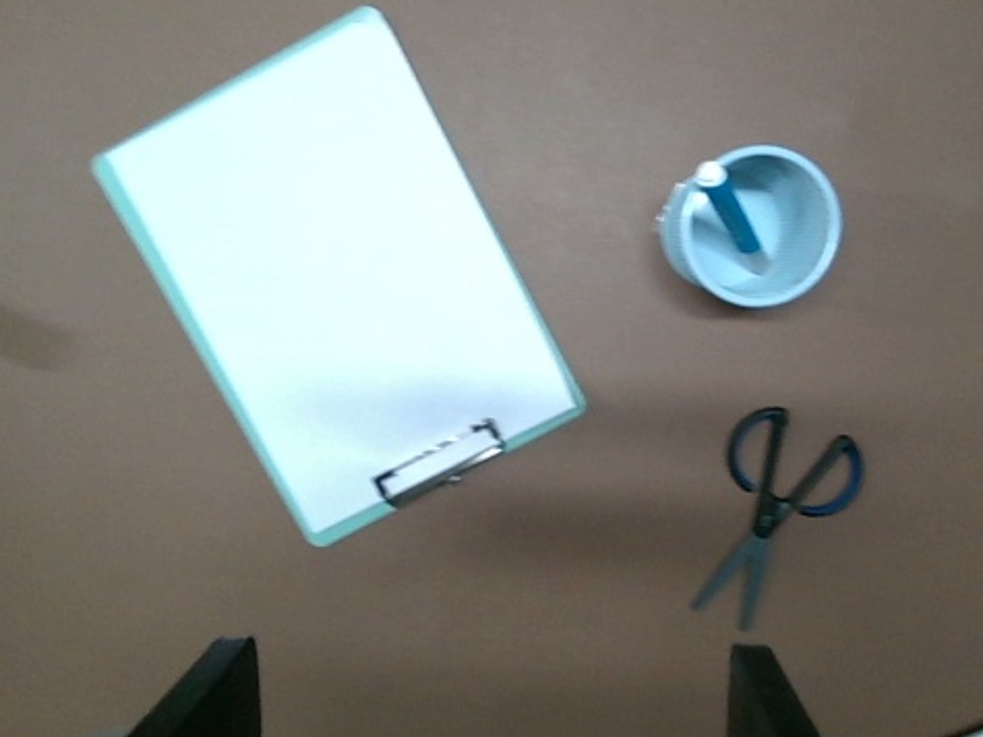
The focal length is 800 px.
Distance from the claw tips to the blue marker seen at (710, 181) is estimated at 32.8 cm.
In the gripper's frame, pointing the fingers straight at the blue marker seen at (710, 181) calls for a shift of 9.8 cm to the right and 13.1 cm up.
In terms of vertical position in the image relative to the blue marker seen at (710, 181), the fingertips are further down.
